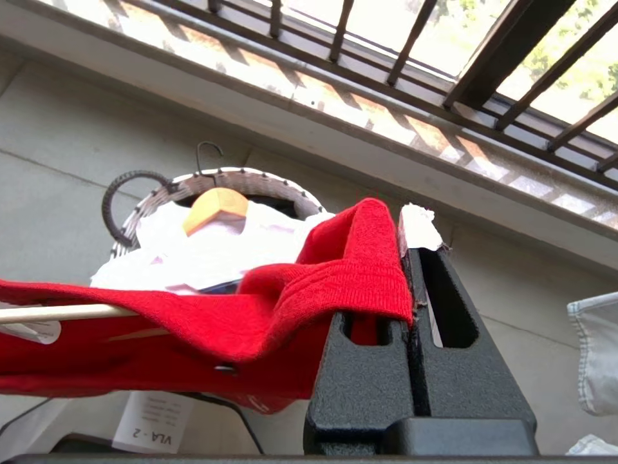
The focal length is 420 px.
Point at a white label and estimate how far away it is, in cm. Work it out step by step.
Position in the image: (157, 410)
Endpoints: (123, 413), (183, 433)
Apparent span = √((183 - 123)² + (433 - 413)²) = 63 px
True span ≈ 10.2 cm
Distance = focal length · true span / apparent span = 420 · 10.2 / 63 = 68.0 cm
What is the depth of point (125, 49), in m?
0.886
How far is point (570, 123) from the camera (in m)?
0.892
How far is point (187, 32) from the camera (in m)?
0.870
